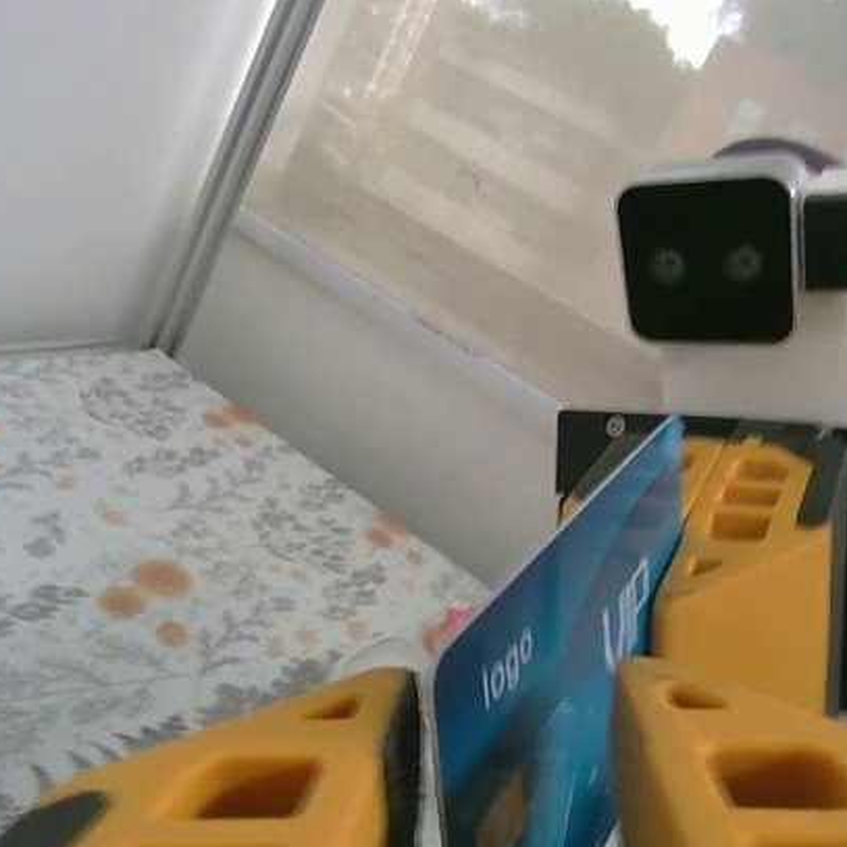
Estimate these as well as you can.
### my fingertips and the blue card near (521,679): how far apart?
5 millimetres

